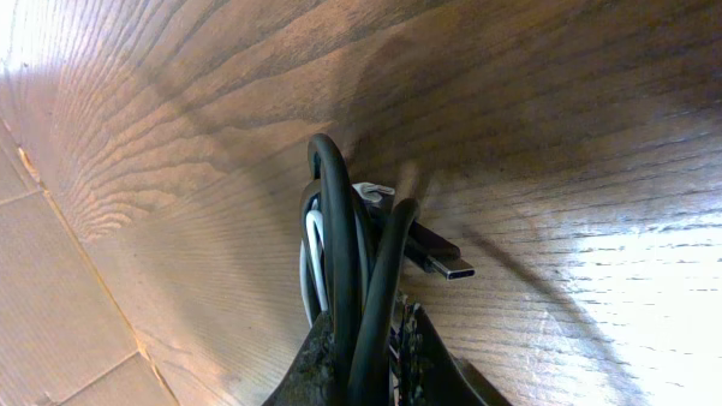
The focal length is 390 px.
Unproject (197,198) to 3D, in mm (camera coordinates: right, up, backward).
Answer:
(-105, 3, -251)

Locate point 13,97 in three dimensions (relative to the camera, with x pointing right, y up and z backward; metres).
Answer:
(-0.481, 0.146, -0.537)

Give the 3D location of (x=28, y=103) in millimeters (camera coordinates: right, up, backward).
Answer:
(-420, 125, -489)

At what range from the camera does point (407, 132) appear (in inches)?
4.59

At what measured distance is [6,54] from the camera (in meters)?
0.444

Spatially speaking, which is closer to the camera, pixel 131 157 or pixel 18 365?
pixel 131 157

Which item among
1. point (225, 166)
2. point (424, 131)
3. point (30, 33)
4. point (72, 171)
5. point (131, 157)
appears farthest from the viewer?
point (72, 171)

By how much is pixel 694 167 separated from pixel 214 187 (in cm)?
21.3

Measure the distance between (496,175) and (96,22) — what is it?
0.258 meters

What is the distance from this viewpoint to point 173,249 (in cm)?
34.0

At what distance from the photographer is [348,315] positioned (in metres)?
0.080

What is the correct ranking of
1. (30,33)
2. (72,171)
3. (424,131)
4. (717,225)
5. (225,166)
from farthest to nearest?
1. (72,171)
2. (30,33)
3. (225,166)
4. (424,131)
5. (717,225)

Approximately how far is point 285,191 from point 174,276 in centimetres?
26.3

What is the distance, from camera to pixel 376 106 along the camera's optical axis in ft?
0.394

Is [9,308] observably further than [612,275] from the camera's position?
Yes

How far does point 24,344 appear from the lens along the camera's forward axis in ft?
2.291

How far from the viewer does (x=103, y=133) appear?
328 mm

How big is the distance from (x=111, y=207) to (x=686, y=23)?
0.496 metres

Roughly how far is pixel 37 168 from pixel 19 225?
11.6 cm

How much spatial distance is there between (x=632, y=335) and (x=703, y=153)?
5.0cm

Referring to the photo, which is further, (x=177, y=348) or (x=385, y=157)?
(x=177, y=348)

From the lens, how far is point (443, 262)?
0.330 feet

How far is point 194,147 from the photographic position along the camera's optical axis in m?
0.221
